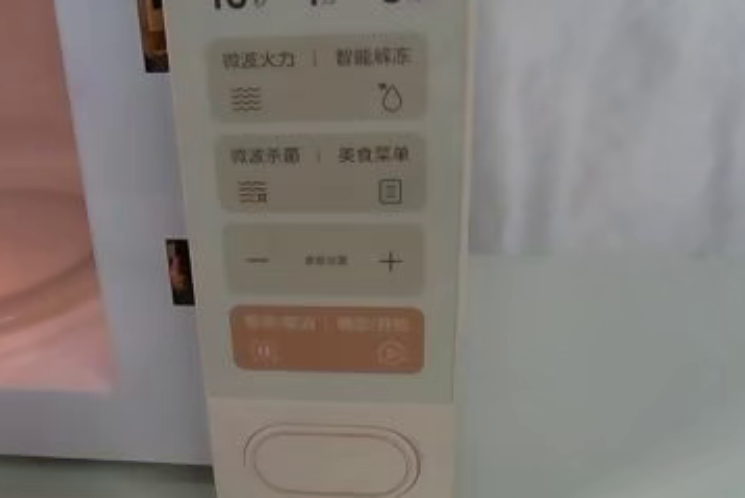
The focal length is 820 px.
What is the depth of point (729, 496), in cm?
30.2
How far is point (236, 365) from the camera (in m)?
0.257
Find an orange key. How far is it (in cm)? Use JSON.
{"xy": [327, 340], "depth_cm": 24.8}
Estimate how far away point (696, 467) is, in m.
0.317
